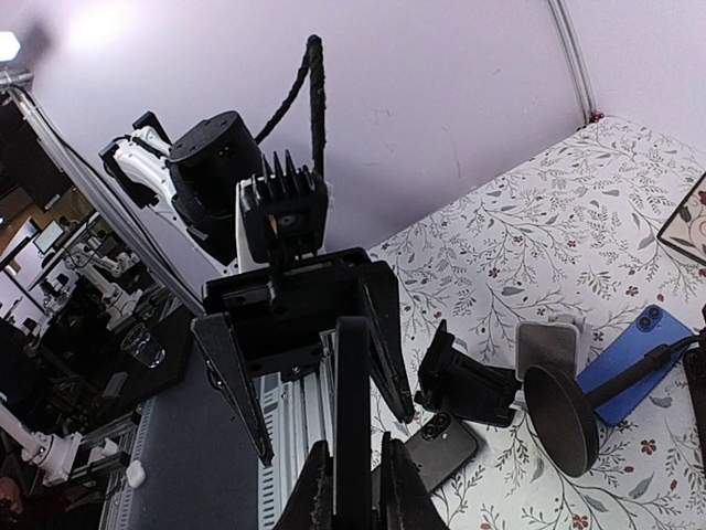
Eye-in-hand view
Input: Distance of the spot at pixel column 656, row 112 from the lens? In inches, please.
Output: 19.9 inches, roughly.
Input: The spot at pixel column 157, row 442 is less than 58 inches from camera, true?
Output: yes
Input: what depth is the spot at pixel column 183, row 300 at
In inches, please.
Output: Its depth is about 31.8 inches.
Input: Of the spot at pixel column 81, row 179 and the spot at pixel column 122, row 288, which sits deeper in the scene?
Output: Looks like the spot at pixel column 122, row 288.
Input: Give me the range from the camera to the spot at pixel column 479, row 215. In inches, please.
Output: 25.4 inches.
